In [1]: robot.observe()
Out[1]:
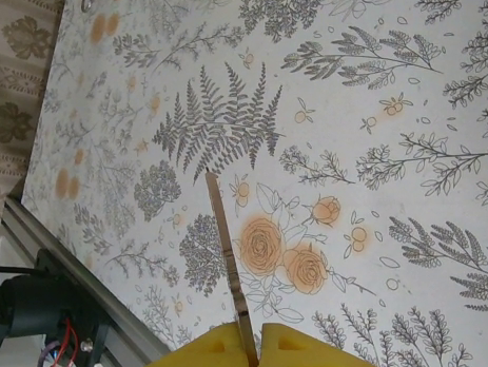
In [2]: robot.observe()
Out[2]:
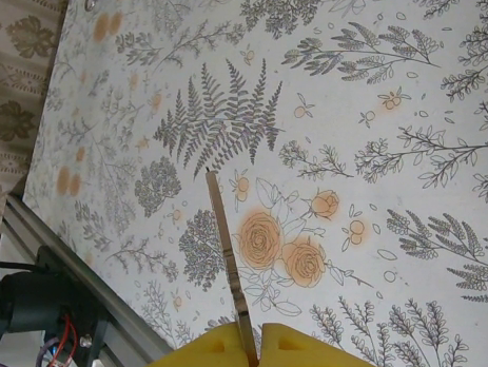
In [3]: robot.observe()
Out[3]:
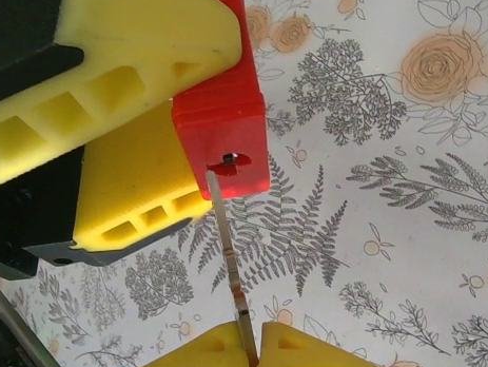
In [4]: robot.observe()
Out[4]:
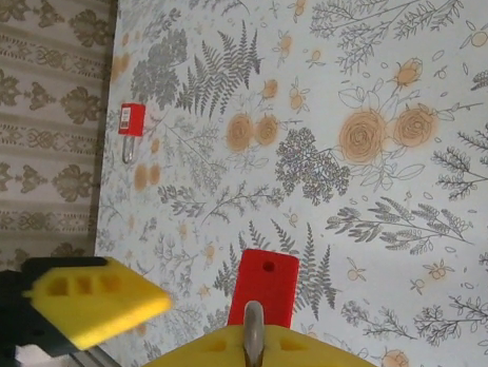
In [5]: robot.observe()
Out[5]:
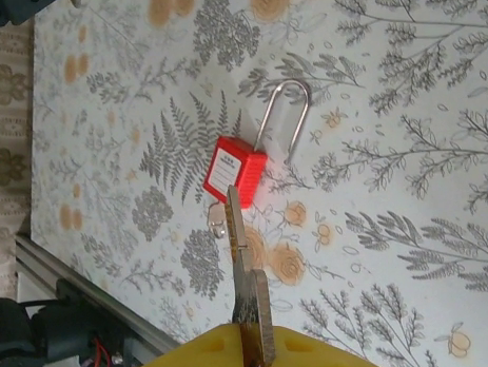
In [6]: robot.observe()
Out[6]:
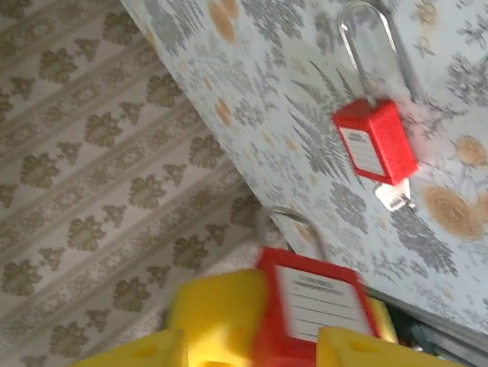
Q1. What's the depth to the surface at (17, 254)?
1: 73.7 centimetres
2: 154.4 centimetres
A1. 1

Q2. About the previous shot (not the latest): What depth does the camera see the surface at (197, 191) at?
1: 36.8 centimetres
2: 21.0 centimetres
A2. 1

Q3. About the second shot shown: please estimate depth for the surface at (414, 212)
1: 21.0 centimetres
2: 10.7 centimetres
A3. 1

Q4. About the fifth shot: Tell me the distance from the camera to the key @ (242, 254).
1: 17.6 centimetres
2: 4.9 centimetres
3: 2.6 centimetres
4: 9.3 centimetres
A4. 4

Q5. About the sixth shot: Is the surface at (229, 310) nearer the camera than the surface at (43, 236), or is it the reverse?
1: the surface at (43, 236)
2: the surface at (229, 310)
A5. 2

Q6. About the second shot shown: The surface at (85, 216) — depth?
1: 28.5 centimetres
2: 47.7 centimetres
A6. 2

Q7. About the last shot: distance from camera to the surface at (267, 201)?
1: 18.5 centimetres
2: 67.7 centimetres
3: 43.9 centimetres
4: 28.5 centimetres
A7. 2

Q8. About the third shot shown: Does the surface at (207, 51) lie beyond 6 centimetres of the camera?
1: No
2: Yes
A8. 2

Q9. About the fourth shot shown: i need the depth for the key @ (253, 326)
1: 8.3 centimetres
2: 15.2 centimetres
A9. 1

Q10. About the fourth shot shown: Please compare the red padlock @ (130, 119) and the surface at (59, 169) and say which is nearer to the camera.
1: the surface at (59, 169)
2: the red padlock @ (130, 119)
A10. 2

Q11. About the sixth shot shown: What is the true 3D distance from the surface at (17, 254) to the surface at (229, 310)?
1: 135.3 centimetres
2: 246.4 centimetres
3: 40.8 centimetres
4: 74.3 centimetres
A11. 4

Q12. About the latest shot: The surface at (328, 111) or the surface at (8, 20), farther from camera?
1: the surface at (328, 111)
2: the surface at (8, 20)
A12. 2

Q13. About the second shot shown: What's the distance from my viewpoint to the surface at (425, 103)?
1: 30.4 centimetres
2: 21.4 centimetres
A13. 2

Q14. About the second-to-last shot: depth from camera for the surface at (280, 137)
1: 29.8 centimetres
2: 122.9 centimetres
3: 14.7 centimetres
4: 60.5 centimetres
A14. 1

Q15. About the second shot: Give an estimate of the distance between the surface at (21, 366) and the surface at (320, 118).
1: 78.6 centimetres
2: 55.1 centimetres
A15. 2

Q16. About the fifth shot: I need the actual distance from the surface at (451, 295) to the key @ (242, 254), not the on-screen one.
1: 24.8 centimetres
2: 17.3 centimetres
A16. 2

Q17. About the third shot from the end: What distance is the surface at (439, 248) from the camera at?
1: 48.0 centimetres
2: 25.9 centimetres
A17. 2

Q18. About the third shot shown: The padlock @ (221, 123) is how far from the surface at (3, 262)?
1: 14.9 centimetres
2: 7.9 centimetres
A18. 2

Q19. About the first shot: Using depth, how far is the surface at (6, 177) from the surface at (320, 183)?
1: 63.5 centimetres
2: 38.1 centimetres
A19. 1

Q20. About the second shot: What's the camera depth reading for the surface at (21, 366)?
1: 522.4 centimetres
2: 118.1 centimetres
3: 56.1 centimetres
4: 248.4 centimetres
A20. 3

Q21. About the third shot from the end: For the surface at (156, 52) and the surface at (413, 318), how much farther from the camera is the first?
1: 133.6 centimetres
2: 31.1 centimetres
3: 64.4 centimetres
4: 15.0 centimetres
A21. 2

